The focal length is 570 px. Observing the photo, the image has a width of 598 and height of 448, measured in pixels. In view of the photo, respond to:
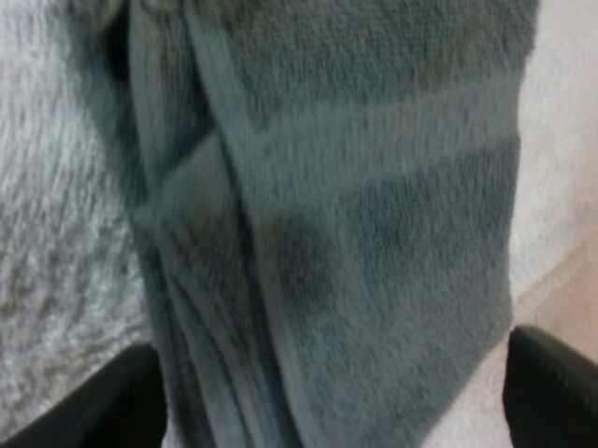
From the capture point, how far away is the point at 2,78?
110 mm

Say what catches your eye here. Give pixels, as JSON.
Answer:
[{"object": "folded towel", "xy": [374, 233]}]

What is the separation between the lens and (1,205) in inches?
4.40

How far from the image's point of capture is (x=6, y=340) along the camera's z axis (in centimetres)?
11.2
